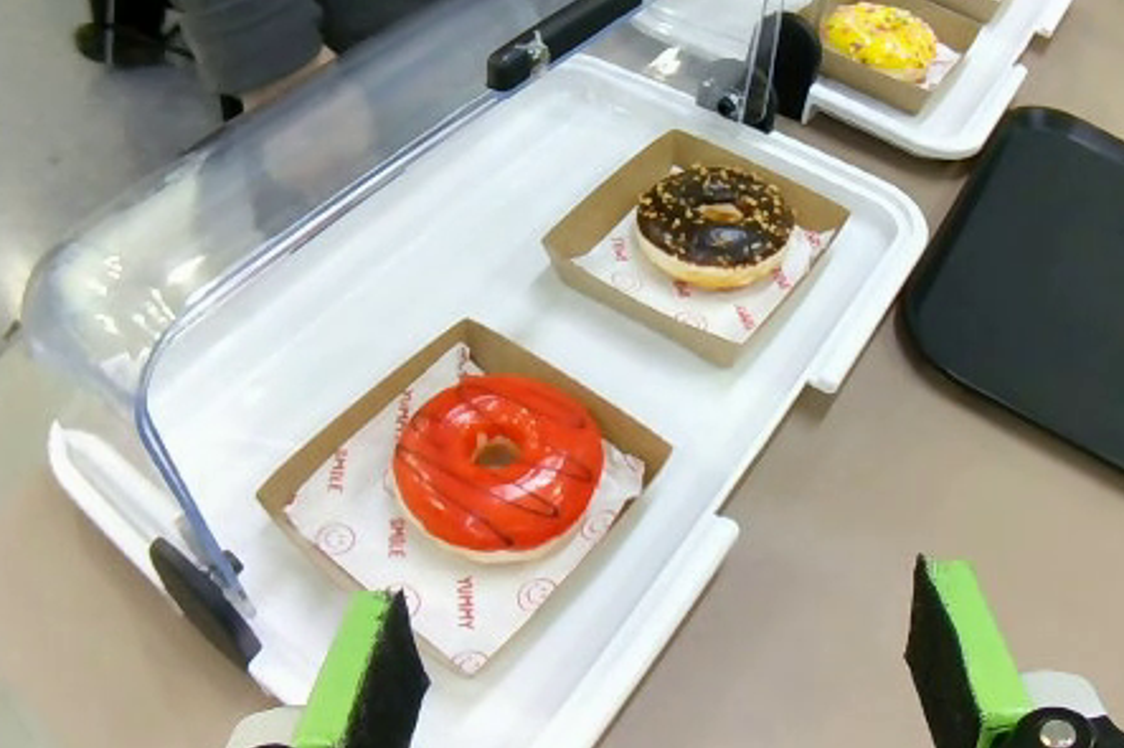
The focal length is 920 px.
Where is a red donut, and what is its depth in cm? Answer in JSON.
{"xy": [501, 457], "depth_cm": 41.3}
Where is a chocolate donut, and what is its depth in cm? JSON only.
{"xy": [716, 224], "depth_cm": 53.3}
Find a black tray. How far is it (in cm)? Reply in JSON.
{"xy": [1094, 292], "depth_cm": 56.4}
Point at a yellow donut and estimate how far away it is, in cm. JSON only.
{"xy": [884, 39], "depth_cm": 69.2}
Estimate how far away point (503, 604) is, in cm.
38.8
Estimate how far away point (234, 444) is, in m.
0.434
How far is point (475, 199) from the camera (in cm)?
56.6
